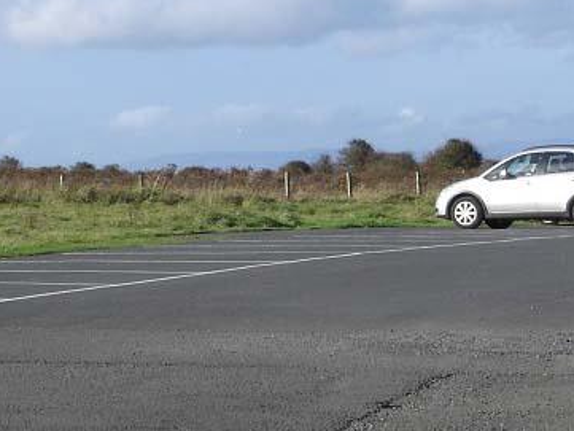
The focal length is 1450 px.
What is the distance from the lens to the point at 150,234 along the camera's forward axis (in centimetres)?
2813

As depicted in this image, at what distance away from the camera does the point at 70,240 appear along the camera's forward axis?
2626cm

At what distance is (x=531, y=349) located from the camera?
35.3 feet

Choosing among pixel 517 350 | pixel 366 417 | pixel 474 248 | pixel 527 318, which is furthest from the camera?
pixel 474 248

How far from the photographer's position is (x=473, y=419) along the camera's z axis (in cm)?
807

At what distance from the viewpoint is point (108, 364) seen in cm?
1021

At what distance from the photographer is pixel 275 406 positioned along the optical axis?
27.8 feet

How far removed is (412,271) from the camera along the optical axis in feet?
58.6

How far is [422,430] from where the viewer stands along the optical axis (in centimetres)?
778

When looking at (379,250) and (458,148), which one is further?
(458,148)

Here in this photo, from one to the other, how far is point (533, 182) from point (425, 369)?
18.4 metres

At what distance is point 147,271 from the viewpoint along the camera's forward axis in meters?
18.7

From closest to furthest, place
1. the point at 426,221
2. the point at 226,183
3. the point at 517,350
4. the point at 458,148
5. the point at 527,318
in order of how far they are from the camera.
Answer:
the point at 517,350 → the point at 527,318 → the point at 426,221 → the point at 226,183 → the point at 458,148

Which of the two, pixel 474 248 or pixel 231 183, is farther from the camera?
pixel 231 183

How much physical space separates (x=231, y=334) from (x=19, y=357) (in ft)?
6.22

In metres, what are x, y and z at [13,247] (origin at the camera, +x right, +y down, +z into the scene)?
(-4.52, 0.53, 23.96)

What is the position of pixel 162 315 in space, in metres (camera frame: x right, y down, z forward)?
(-1.14, 0.92, 13.32)

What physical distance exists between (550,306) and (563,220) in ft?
47.2

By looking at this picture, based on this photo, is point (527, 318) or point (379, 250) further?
point (379, 250)

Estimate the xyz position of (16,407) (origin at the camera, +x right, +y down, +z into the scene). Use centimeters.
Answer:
(-158, 113, 852)

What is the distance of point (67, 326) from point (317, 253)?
30.1 feet

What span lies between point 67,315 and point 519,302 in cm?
428

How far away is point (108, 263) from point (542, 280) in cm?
675
